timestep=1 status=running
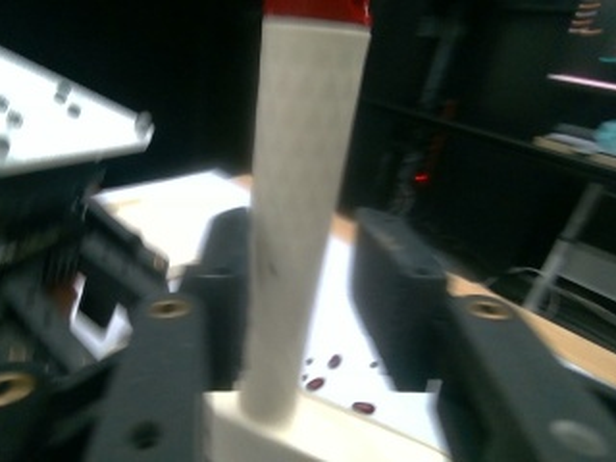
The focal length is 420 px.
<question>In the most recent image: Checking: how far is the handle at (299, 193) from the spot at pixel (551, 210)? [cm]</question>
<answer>175.6 cm.</answer>
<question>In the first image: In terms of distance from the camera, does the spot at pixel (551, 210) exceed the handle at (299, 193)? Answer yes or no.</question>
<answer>Yes.</answer>
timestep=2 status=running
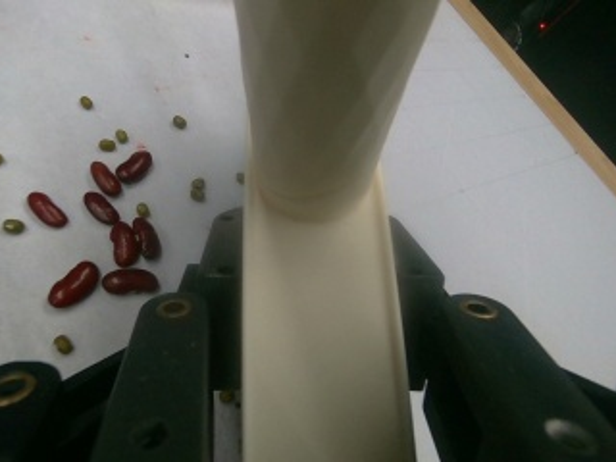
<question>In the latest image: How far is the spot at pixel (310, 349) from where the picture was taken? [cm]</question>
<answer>7.2 cm.</answer>
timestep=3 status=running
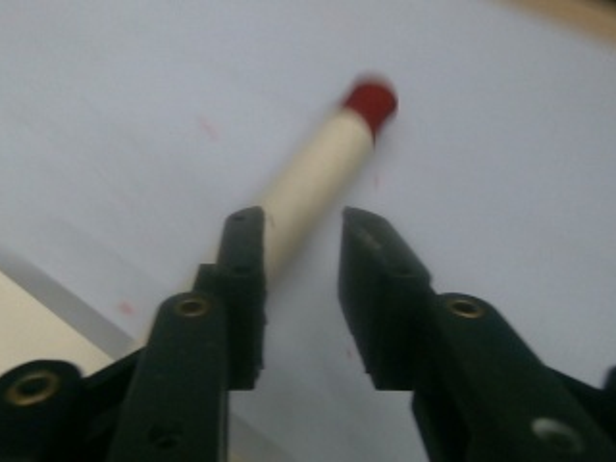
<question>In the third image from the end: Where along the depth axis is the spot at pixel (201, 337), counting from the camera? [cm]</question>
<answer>6.4 cm.</answer>
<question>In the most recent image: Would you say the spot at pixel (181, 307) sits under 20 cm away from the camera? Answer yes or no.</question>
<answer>Yes.</answer>
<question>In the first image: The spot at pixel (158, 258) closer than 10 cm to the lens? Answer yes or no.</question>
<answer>No.</answer>
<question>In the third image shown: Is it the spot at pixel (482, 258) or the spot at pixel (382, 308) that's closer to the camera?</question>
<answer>The spot at pixel (382, 308).</answer>
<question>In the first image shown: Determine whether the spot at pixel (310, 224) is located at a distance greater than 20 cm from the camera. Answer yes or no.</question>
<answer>No.</answer>
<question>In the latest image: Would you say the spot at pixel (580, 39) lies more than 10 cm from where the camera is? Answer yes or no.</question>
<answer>Yes.</answer>
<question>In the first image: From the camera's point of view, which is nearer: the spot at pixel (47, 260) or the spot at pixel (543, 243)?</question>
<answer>The spot at pixel (47, 260).</answer>
